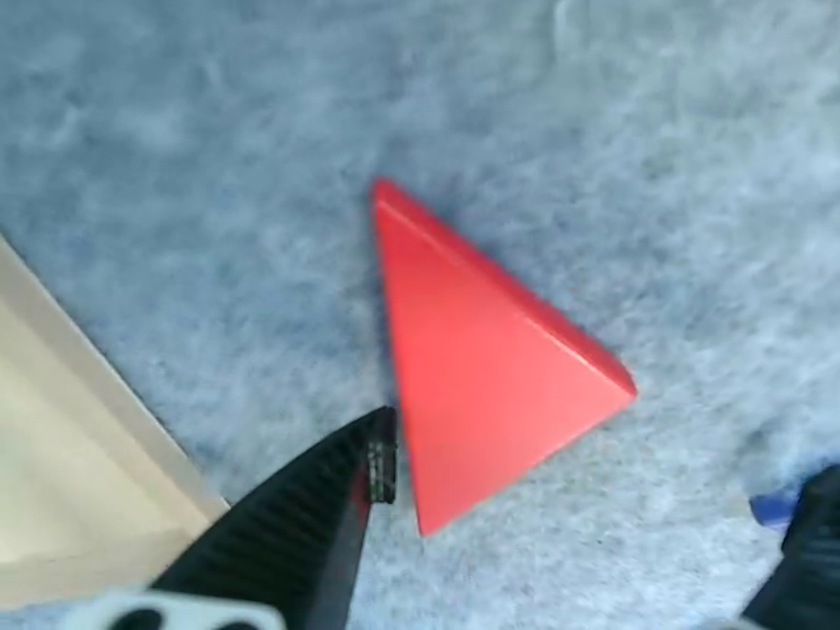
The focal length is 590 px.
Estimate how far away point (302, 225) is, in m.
0.108
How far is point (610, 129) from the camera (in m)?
0.097
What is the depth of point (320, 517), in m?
0.093
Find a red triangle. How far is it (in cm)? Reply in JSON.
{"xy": [500, 381], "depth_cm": 11.8}
